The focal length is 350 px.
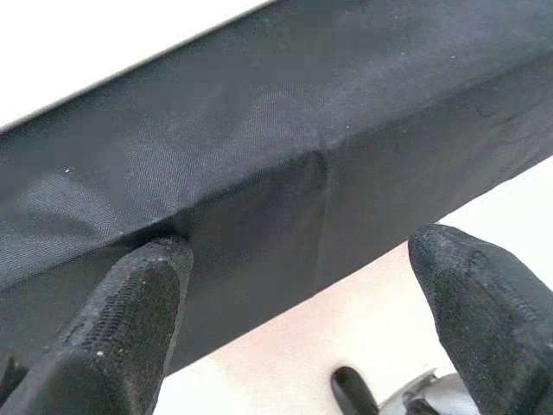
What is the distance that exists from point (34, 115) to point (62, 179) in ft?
0.091

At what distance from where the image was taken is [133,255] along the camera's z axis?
7.9 centimetres

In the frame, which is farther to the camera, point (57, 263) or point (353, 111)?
point (353, 111)

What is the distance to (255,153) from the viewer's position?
0.105 metres

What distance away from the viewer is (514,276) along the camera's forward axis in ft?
0.218

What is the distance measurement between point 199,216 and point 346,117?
0.057 metres

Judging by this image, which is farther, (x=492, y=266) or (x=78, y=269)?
(x=78, y=269)

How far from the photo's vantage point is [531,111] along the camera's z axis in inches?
6.63

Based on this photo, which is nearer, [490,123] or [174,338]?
[174,338]

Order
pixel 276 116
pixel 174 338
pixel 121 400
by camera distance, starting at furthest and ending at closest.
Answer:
1. pixel 276 116
2. pixel 174 338
3. pixel 121 400

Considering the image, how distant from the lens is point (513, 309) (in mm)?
61

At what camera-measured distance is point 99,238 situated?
0.301 feet

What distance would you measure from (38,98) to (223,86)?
0.058 meters

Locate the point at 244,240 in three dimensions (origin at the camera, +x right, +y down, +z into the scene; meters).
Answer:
(-0.012, 0.011, 0.119)

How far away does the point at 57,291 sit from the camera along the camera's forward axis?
9.4 cm

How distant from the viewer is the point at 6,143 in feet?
0.351

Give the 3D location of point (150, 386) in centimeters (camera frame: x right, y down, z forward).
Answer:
(-2.6, 3.6, 7.0)

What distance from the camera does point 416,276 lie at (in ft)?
0.319

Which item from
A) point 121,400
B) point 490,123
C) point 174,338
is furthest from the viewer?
point 490,123

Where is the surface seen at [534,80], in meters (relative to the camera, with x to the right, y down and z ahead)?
(0.106, -0.053, 0.146)

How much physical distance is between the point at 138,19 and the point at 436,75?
0.107m

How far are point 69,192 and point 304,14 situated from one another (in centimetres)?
10.7
